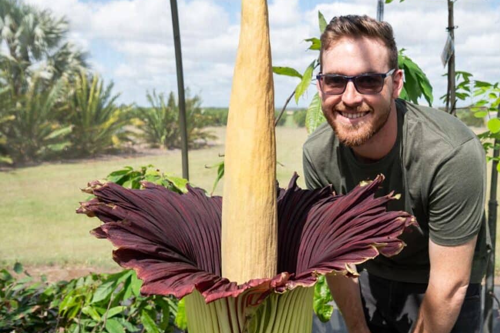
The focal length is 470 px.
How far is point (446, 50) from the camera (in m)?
1.751
